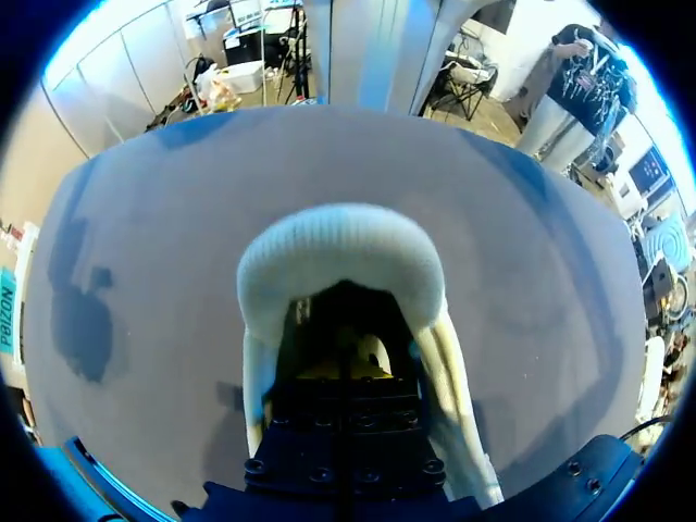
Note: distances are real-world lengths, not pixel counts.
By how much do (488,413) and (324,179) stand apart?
0.241 meters

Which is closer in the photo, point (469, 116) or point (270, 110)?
point (270, 110)

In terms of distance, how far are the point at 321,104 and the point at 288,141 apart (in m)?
0.082

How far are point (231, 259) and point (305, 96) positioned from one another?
1042mm

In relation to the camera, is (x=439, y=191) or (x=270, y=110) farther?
(x=270, y=110)

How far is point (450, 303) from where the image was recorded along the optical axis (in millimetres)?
158

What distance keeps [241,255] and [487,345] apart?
0.203m

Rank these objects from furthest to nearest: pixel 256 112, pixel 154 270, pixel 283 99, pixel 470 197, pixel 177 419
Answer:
1. pixel 283 99
2. pixel 256 112
3. pixel 470 197
4. pixel 154 270
5. pixel 177 419

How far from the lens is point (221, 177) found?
0.187 m

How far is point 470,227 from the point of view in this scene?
0.182 meters

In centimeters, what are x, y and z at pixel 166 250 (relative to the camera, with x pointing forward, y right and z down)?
(15.9, -15.9, -1.4)

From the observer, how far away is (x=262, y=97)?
1.421 metres

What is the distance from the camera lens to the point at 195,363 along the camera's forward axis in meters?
0.131

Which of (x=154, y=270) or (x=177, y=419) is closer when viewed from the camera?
(x=177, y=419)

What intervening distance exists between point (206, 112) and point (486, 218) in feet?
7.040

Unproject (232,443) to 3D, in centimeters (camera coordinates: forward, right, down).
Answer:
(11.3, -8.2, 12.7)

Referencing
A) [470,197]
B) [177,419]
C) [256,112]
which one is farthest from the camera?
[256,112]

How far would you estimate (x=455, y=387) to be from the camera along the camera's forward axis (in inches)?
2.52

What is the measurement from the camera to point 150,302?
0.142 m

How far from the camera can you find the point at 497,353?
0.477ft

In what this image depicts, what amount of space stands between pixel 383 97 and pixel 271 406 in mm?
606

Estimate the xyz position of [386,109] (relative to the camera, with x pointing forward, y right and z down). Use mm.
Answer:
(479, 103, -399)

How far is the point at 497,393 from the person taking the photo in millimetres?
134
